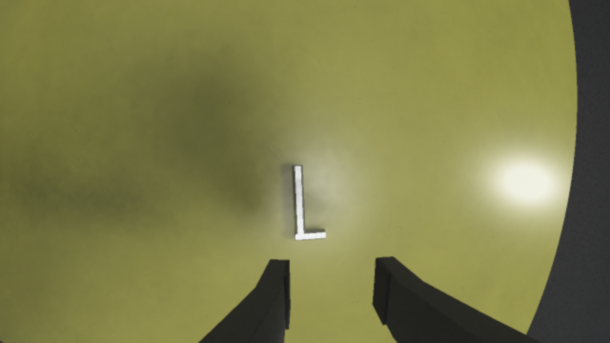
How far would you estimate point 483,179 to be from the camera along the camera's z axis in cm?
22.2

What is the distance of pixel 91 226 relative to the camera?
0.617ft

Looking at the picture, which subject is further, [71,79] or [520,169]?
[520,169]

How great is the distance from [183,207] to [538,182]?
0.327 m

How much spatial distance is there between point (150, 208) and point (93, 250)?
6.9cm

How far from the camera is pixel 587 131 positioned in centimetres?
129.8

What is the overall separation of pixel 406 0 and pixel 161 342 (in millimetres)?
353

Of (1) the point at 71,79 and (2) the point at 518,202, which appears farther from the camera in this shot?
(2) the point at 518,202

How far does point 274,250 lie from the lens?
0.206 meters

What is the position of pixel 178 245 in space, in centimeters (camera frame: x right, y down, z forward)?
(-9.3, 5.4, 19.8)

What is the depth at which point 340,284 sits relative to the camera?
0.215m

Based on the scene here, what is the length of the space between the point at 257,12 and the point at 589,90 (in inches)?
90.81

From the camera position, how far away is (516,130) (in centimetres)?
22.3

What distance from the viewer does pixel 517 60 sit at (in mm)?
218

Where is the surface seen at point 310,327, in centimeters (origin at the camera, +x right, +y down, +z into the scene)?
(0.4, 12.6, 21.5)

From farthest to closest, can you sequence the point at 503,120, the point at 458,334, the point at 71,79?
the point at 503,120
the point at 71,79
the point at 458,334

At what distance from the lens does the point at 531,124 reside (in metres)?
0.226
